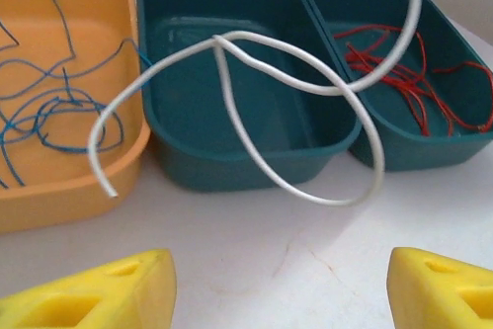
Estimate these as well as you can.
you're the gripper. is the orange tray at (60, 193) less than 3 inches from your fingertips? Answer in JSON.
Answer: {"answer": false}
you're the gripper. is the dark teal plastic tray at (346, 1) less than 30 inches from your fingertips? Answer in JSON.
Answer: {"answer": true}
